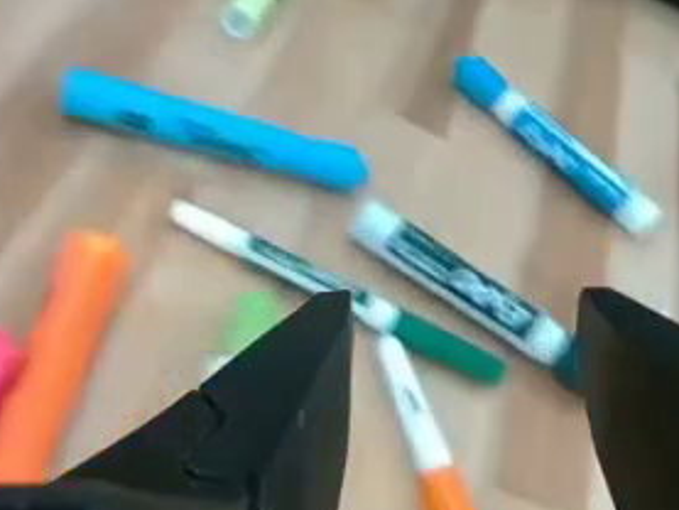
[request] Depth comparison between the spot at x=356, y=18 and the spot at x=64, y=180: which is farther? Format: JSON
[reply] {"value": "spot at x=356, y=18"}
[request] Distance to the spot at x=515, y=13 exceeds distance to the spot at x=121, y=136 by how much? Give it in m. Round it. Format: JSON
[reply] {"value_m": 0.13}
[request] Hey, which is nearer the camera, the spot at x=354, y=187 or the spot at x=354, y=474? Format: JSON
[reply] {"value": "spot at x=354, y=474"}
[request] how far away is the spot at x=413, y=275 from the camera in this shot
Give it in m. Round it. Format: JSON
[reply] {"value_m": 0.31}
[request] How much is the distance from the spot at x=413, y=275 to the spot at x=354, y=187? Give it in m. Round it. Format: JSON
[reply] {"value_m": 0.05}
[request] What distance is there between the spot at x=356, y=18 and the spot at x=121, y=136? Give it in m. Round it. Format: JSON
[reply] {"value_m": 0.14}
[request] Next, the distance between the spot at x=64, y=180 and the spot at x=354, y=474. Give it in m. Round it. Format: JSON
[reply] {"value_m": 0.15}
